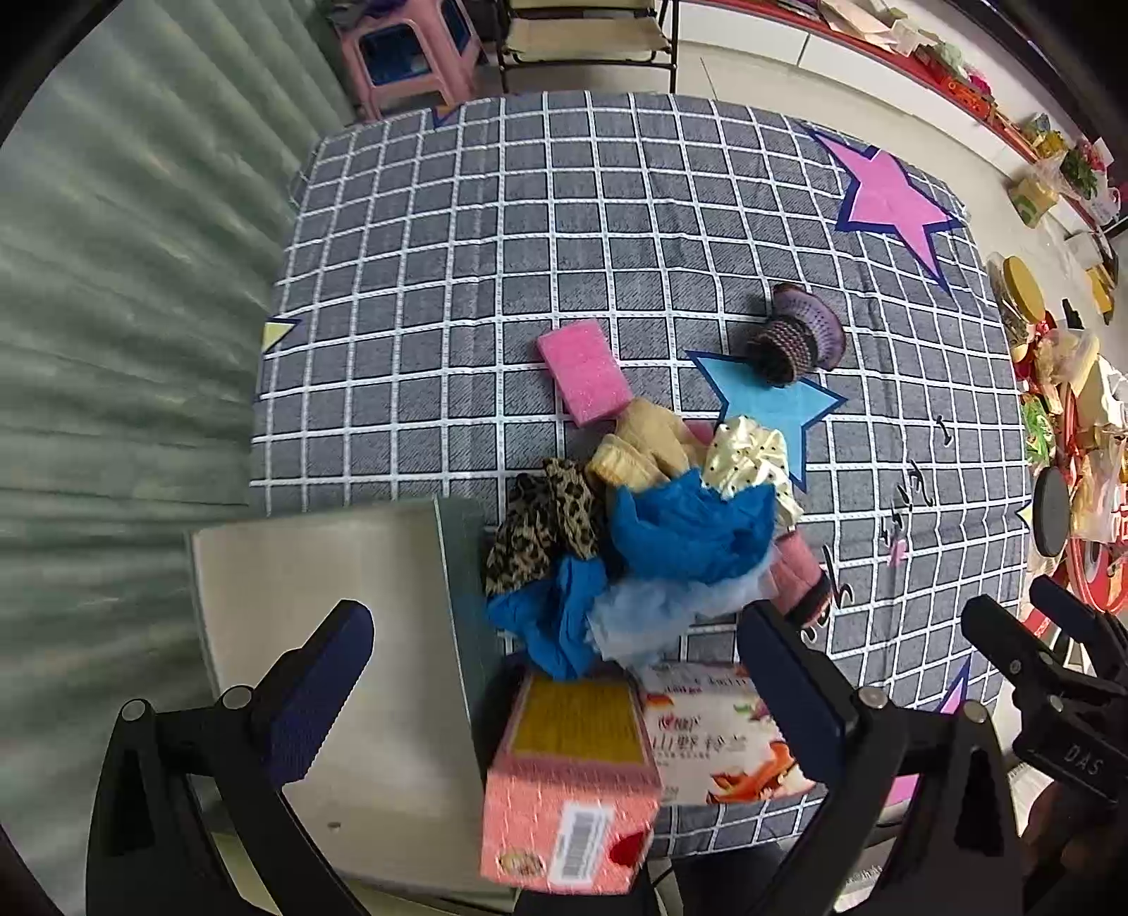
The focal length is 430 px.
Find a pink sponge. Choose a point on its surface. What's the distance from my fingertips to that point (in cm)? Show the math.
Where the fingertips would meet: at (553, 591), depth ~ 13.1 cm
Pink sponge: at (584, 370), depth ~ 30.0 cm
Ahead = object depth - fingertip depth = 30.0 - 13.1 = 16.9 cm
Right of the fingertips ~ 2.2 cm
Down from the fingertips ~ -11.1 cm
Total distance = sqrt(ahead**2 + right**2 + down**2) = sqrt(16.9**2 + 2.2**2 + (-11.1)**2) = 20.3 cm
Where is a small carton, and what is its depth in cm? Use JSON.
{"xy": [571, 783], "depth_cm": 15.3}
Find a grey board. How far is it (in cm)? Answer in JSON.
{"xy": [388, 588], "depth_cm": 22.6}
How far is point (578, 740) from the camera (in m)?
0.19
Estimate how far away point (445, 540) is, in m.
0.22
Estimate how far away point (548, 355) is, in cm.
30.2
